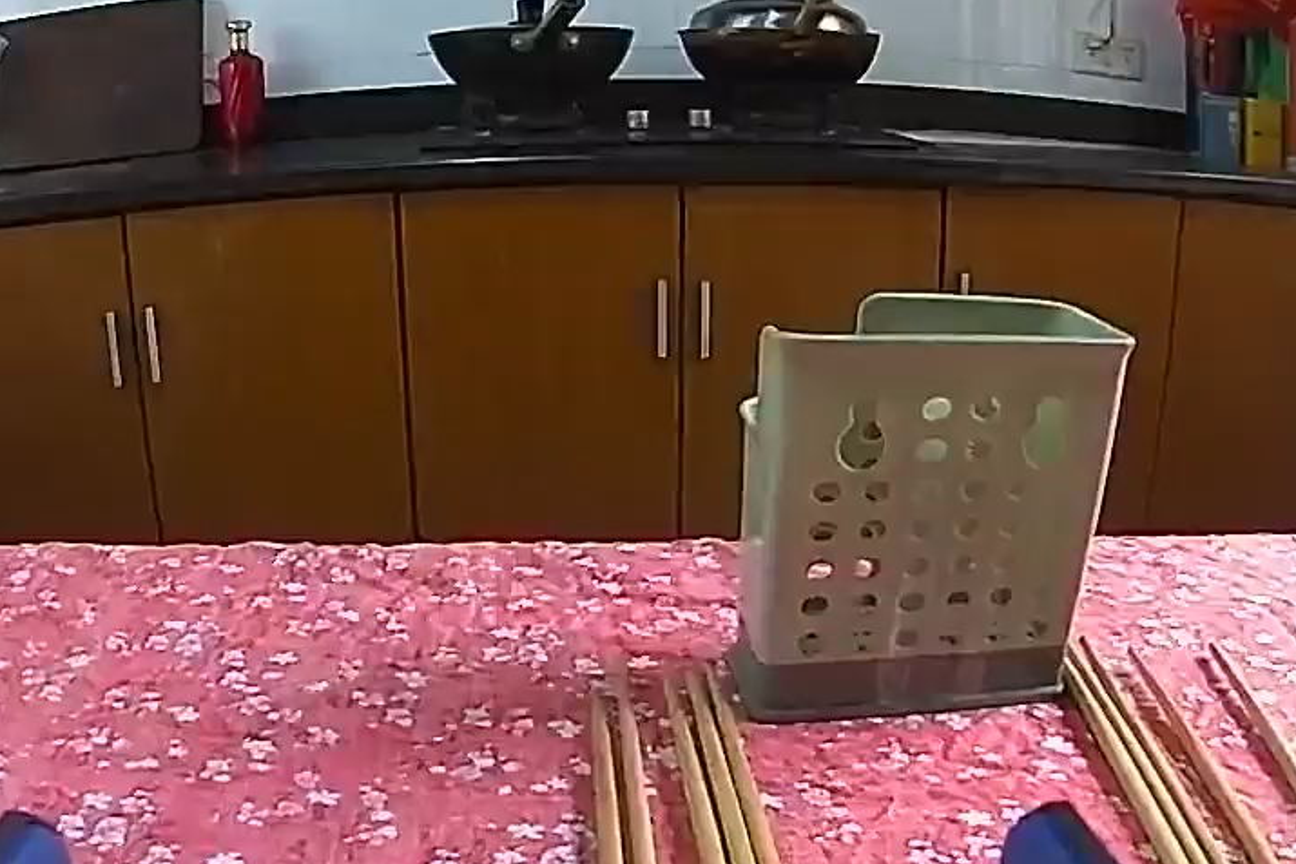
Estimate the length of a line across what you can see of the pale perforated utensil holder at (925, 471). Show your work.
Actual size ~ 15.9 cm
Edge pixels: (923, 710), (941, 295)
Size in pixels = sqrt((941 - 923)**2 + (710 - 295)**2) = 415 px
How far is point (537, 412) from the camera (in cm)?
156.5
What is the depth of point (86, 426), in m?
1.539
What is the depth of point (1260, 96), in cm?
174.4
